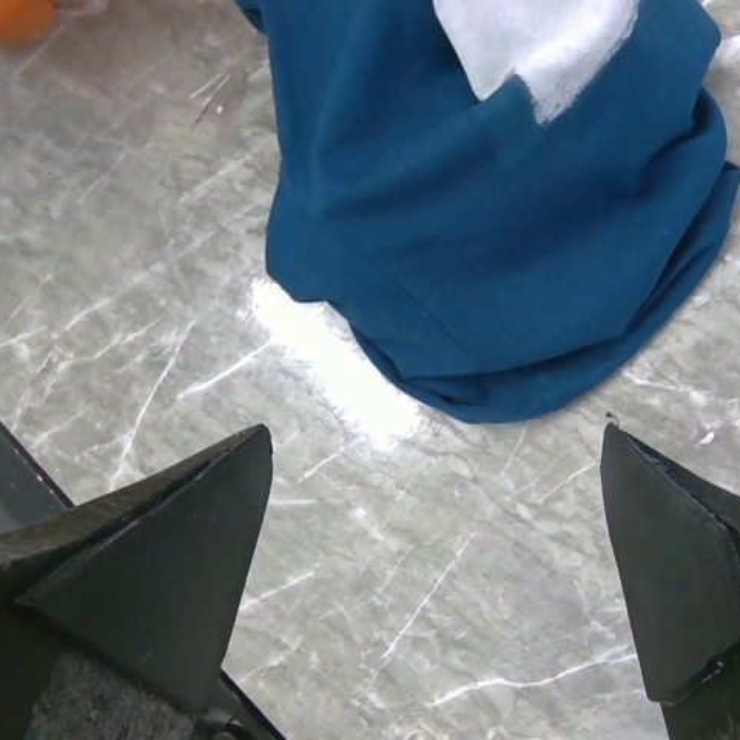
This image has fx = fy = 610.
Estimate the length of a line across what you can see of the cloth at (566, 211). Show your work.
Actual span ≈ 21.0 cm
Edges: (272, 211), (731, 211)
Apparent span = 731 − 272 = 459 px
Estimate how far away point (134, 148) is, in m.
0.375
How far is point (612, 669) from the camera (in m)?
0.296
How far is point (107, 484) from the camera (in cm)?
37.7
